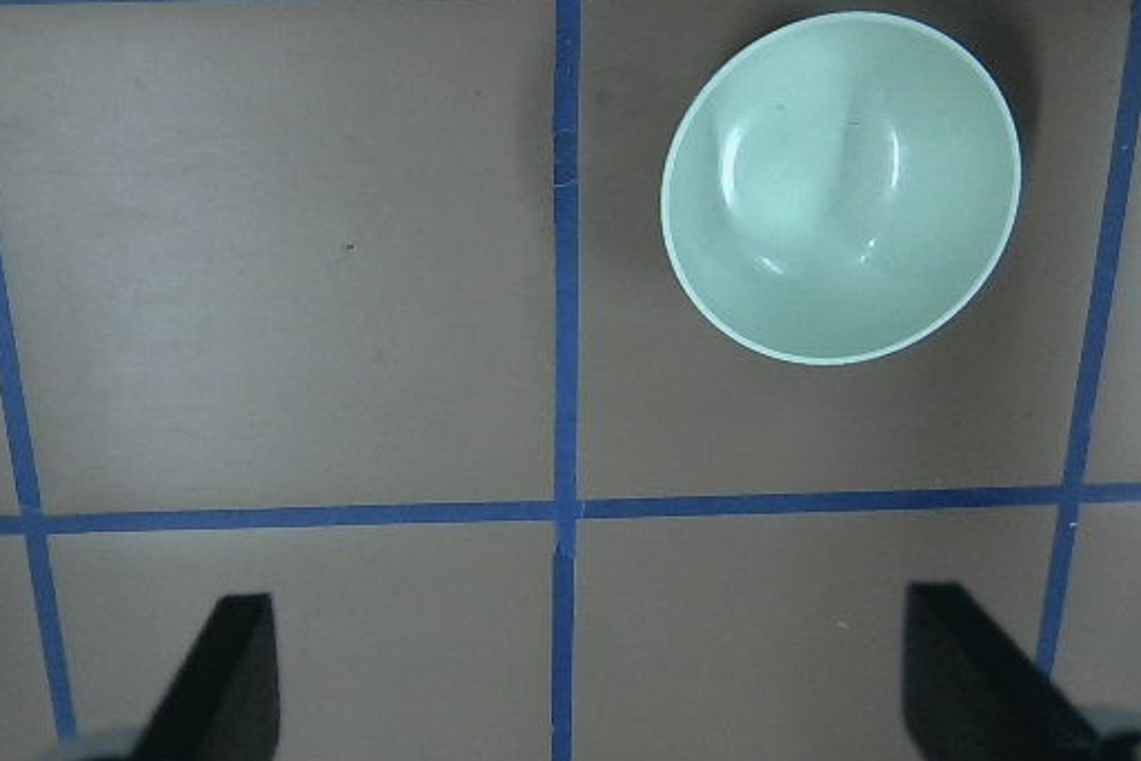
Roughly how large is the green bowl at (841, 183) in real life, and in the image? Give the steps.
Physical size ~ 13.5 cm
Opposite edges: (711, 319), (972, 58)
Apparent size = sqrt((972 - 711)**2 + (319 - 58)**2) = 369 px
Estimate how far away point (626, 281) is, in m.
0.452
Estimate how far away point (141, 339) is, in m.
0.454
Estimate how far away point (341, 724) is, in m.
0.512
